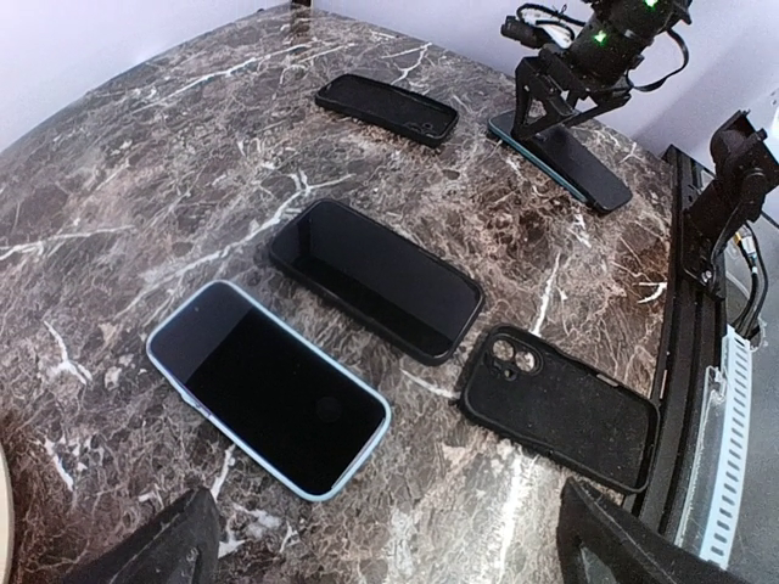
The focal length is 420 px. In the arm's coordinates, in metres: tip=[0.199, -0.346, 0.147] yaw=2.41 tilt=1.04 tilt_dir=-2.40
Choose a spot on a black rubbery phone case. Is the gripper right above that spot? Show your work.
Black rubbery phone case: pixel (561, 408)
Where the gripper would land: (349, 534)
Error right in the image ≈ 0.140 m
Error up in the image ≈ 0.075 m
Image right, in the arm's axes = (cos(yaw), sin(yaw)) = (cos(2.41), sin(2.41)) = (-0.744, 0.668)
Image up, in the arm's axes = (-sin(yaw), cos(yaw)) = (-0.668, -0.744)
Move = error right × image right + error up × image up = 0.140 × (-0.744, 0.668) + 0.075 × (-0.668, -0.744) = (-0.154, 0.038) m
New position = tip + move = (0.199, -0.346) + (-0.154, 0.038) = (0.045, -0.308) m
Length of the move = √((-0.154)² + 0.038²) = 0.159 m
Lined up (within 0.02 m)? 0.159 ≥ 0.02, so no
